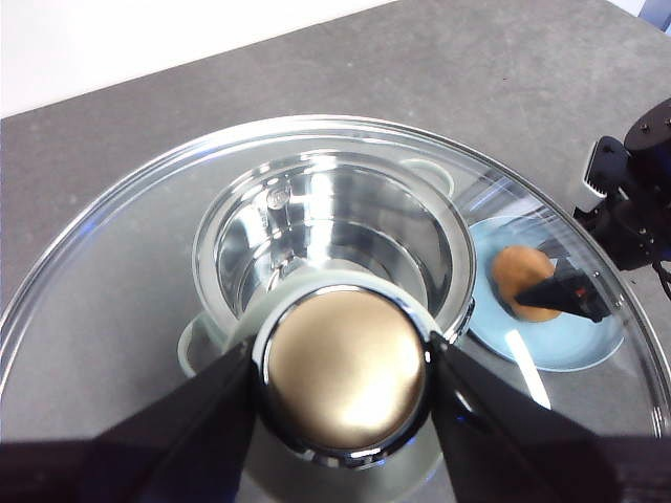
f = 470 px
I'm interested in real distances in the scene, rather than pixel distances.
I want to know how far pixel (x=494, y=473) is from pixel (x=519, y=414).
Answer: Between pixel (x=494, y=473) and pixel (x=519, y=414), the distance is 1.1 centimeters.
From the viewpoint of this shot, is pixel (x=172, y=459) under 16 centimeters away? Return a boolean.
Answer: true
I'd like the distance from the camera to pixel (x=519, y=414).
Answer: The camera sees pixel (x=519, y=414) at a depth of 8.6 centimeters.
Quick one: depth of pixel (x=287, y=387)?
Answer: Pixel (x=287, y=387) sits 10.5 centimeters from the camera.
